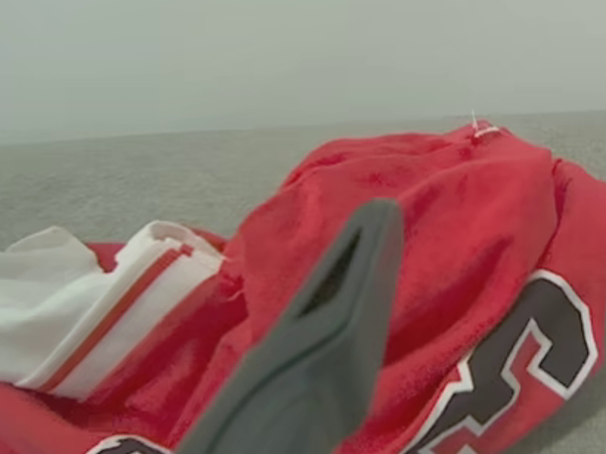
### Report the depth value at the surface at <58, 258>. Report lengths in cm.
31.6

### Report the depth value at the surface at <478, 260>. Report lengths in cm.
20.7

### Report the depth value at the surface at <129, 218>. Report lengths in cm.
43.5

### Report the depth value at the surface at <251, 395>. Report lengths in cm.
8.1

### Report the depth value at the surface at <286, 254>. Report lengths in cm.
20.0

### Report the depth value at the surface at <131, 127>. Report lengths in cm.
78.9

